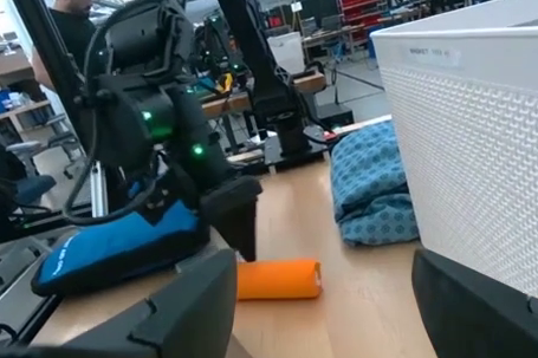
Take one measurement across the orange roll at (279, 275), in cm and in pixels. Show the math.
True size ≈ 3.6 cm
Opposite edges: (279, 262), (279, 298)
Size in pixels = 298 - 262 = 36 px
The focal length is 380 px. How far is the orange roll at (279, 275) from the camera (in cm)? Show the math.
Depth = focal length * true size / size in pixels = 380 * 3.6 / 36 = 38.0 cm
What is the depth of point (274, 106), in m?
0.685
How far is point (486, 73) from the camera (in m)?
0.170
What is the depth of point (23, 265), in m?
2.828
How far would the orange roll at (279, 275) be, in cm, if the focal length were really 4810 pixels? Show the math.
Depth = focal length * true size / size in pixels = 4810 * 3.6 / 36 = 481.0 cm
